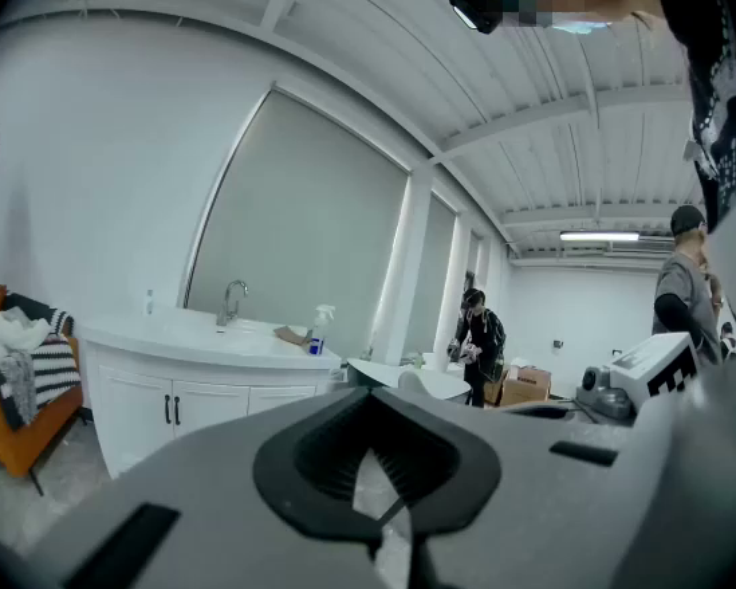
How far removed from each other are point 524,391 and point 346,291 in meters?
2.636

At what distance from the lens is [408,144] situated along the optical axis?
1868 millimetres

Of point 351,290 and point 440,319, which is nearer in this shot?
point 351,290

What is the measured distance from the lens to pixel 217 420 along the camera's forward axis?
25.30 inches

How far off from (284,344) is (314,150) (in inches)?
60.98

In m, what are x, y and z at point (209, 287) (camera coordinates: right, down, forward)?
(-1.040, -0.040, 1.136)

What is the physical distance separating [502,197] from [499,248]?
1111 millimetres

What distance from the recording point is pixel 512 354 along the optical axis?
138.36 inches

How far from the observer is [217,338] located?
786mm

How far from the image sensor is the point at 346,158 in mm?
1663

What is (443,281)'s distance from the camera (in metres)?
2.647

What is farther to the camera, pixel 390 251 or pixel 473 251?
pixel 473 251

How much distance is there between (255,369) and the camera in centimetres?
73.4

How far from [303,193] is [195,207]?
80.7cm

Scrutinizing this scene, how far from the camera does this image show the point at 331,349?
1.751 metres

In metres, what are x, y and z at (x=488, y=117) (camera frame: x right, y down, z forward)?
(1.198, -1.774, 1.421)

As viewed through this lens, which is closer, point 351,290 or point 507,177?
point 351,290

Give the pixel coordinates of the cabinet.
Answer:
(162,403)
